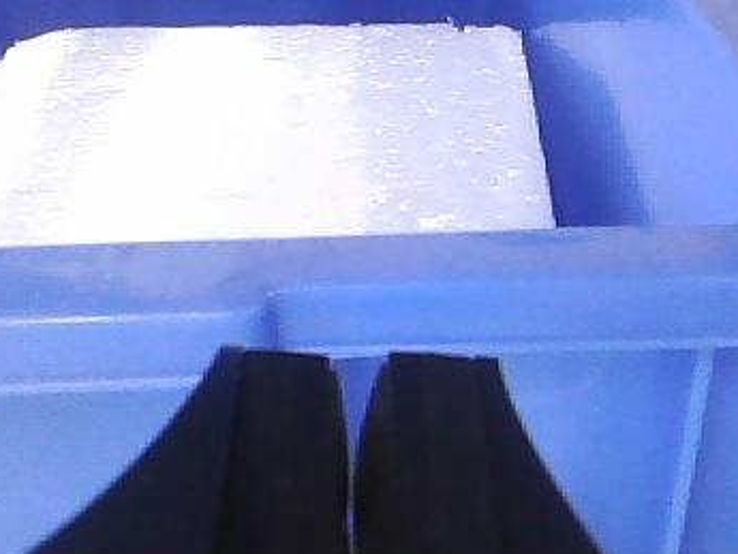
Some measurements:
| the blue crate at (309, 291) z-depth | 16.1cm |
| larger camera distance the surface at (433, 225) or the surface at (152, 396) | the surface at (433, 225) |
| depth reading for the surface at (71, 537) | 7.9cm |
